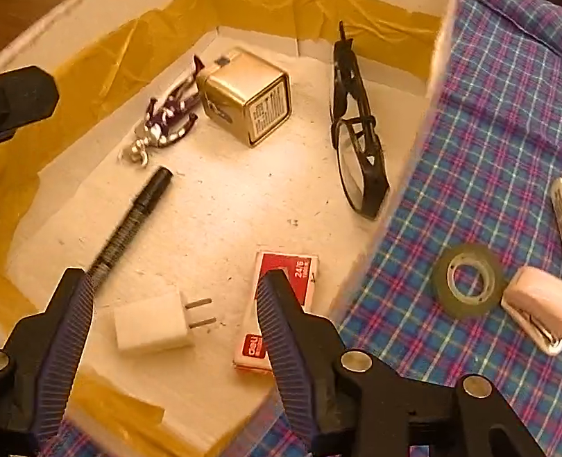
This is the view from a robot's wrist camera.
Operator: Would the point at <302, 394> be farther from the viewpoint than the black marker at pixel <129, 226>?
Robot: No
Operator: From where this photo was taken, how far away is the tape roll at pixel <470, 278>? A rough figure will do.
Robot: Roughly 25 cm
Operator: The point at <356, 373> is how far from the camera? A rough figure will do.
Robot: Roughly 8 cm
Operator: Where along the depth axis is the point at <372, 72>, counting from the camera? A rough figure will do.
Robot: Roughly 33 cm
